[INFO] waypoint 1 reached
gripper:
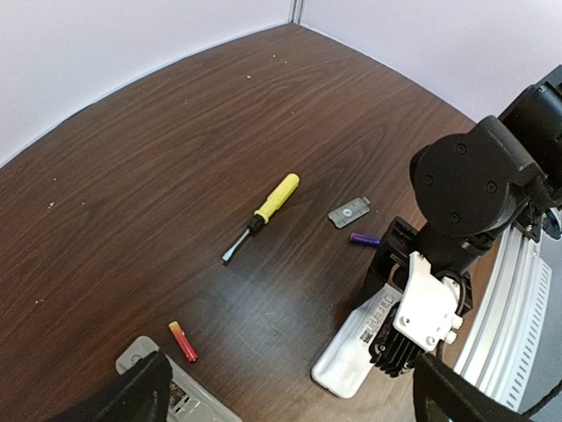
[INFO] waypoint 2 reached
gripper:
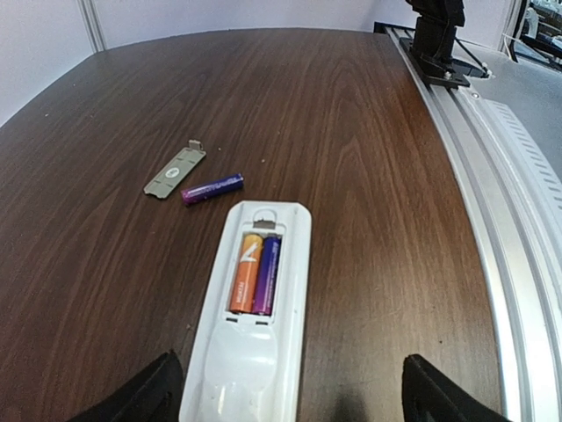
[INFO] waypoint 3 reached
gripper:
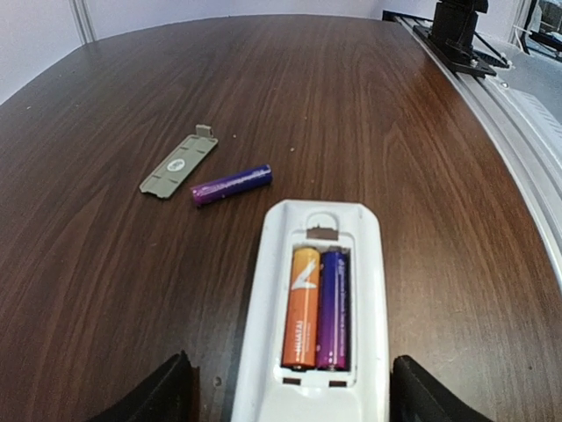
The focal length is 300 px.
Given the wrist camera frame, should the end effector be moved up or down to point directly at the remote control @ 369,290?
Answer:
up
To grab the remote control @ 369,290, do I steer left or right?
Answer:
right
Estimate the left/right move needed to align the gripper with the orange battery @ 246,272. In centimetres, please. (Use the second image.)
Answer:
2.2 to the left
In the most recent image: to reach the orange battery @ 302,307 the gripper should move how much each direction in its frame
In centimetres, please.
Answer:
0.3 to the right, then 2.2 up, then 1.1 forward
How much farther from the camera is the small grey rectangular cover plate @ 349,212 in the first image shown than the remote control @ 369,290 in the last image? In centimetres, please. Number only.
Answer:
28.0
